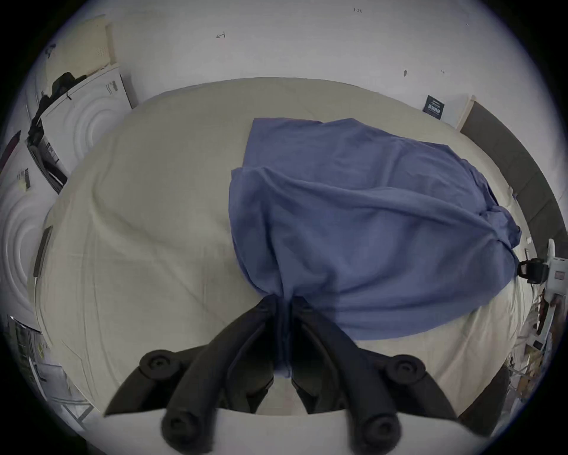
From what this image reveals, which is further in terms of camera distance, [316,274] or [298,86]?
[298,86]

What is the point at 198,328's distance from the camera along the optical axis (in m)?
0.108

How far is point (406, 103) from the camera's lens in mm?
651

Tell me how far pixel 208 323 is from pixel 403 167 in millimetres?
312

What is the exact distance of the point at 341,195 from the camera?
160mm

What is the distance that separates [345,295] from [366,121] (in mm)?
376

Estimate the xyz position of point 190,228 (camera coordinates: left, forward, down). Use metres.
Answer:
(0.092, 0.148, 0.001)

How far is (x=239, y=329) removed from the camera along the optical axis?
0.230 ft

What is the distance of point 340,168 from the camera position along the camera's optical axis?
0.196 metres

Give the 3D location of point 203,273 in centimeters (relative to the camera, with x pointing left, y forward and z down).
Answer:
(6.9, 12.9, 3.9)

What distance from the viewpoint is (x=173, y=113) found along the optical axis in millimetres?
332

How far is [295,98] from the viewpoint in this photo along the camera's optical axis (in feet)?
1.181

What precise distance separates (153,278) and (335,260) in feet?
0.553

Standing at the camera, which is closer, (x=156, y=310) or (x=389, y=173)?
(x=156, y=310)

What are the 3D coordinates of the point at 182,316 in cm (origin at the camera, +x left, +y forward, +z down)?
(8.5, 11.0, 7.4)

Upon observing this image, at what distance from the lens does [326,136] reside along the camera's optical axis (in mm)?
226

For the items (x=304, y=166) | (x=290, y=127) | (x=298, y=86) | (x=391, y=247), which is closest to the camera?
(x=391, y=247)

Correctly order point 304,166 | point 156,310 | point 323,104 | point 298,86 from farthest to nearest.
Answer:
point 298,86, point 323,104, point 304,166, point 156,310

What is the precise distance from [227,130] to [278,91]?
30.6 centimetres

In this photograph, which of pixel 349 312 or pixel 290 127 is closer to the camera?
pixel 349 312

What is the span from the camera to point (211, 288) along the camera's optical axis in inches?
4.91

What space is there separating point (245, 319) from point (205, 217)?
4.42 inches

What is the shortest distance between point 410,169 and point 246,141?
0.851ft
